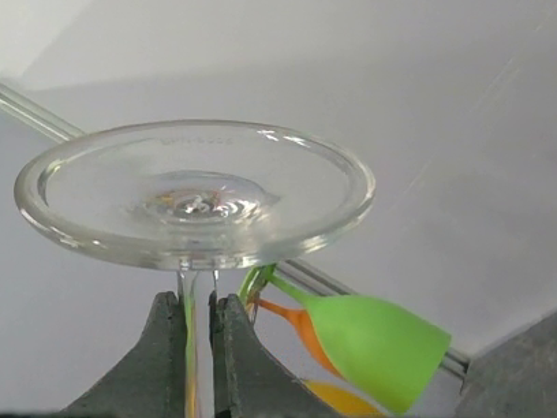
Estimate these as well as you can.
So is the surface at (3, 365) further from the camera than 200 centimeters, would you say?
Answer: no
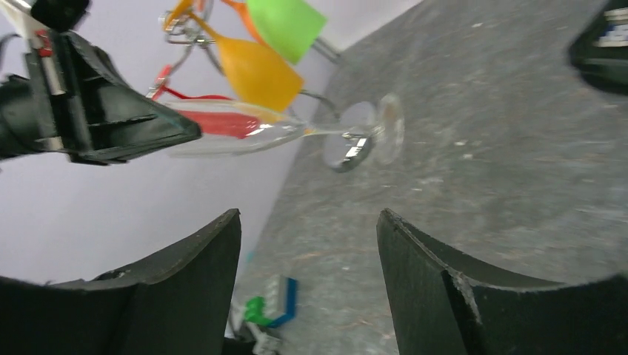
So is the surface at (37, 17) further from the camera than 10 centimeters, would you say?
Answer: yes
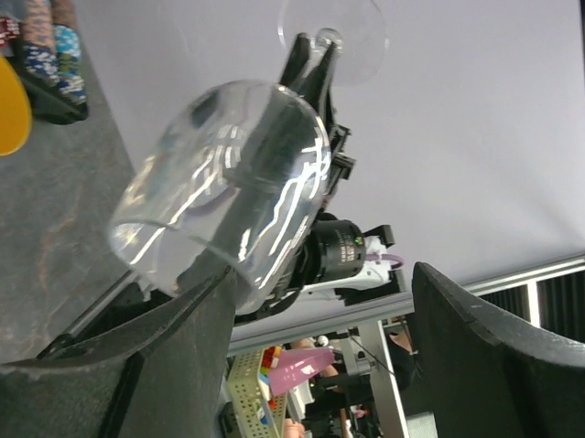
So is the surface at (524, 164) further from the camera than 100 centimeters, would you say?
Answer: no
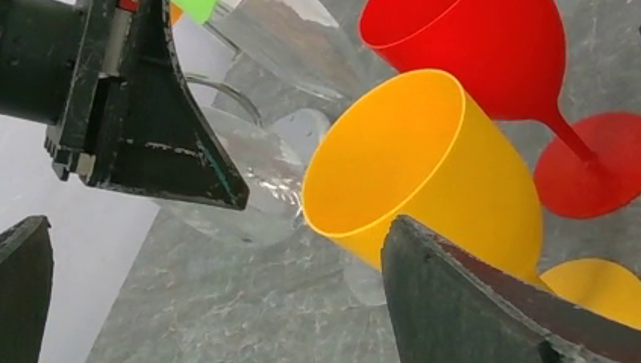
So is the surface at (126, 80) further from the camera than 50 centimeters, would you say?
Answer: no
